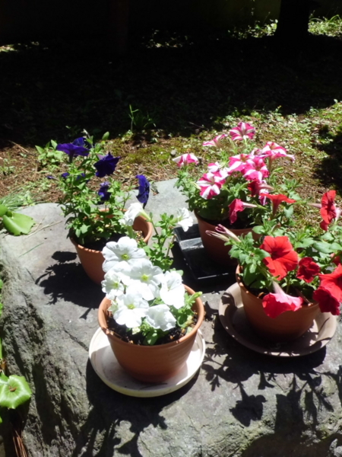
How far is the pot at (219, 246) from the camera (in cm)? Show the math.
Endpoints: (194, 215), (251, 230)
Physical span ≈ 12.9 cm
Apparent span = √((251 − 194)² + (230 − 215)²) = 59 px
Focal length ≈ 460 px
Depth = focal length × physical span / apparent span = 460 × 12.9 / 59 = 100.6 cm
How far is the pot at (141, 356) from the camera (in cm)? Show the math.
Endpoints: (97, 315), (204, 315)
Physical span ≈ 17.0 cm
Apparent span = 204 − 97 = 107 px
Depth = focal length × physical span / apparent span = 460 × 17.0 / 107 = 73.1 cm
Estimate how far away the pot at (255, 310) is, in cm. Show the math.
Endpoints: (235, 272), (320, 313)
Physical span ≈ 16.4 cm
Apparent span = √((320 − 235)² + (313 − 272)²) = 94 px
Depth = focal length × physical span / apparent span = 460 × 16.4 / 94 = 80.3 cm
